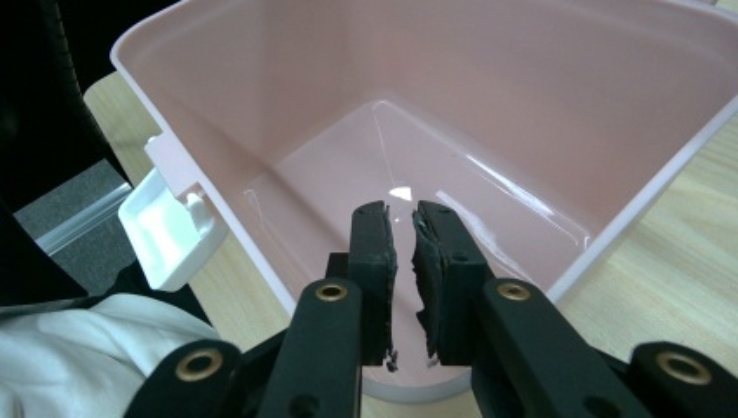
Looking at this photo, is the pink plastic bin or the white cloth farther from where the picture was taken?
the white cloth
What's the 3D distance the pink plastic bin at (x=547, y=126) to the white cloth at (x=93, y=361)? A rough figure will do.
12 in
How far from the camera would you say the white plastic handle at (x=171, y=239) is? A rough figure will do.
5 in
